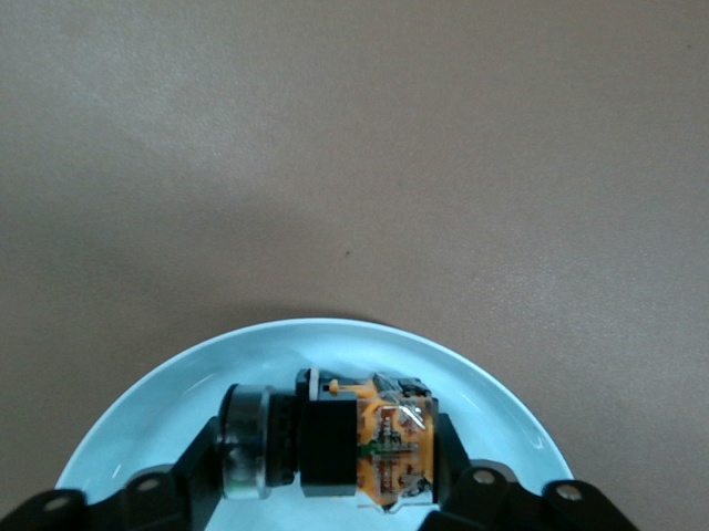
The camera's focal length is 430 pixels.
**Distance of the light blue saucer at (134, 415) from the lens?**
Looking through the camera, the light blue saucer at (134, 415) is about 14.3 centimeters away.

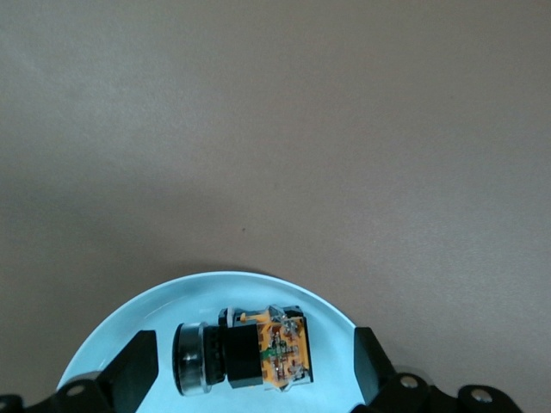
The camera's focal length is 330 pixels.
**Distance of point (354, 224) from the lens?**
Looking through the camera, point (354, 224) is about 19.4 centimeters away.

